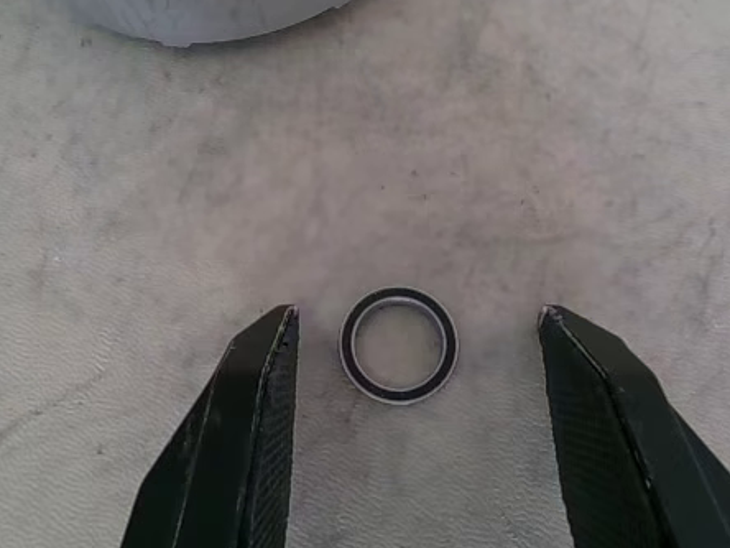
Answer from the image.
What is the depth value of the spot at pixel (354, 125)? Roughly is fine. In camera coordinates, the spot at pixel (354, 125) has a depth of 12 cm.
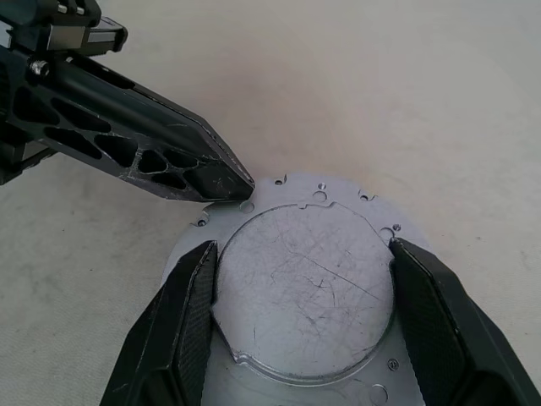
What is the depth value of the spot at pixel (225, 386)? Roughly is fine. In camera coordinates, the spot at pixel (225, 386) has a depth of 9 cm.
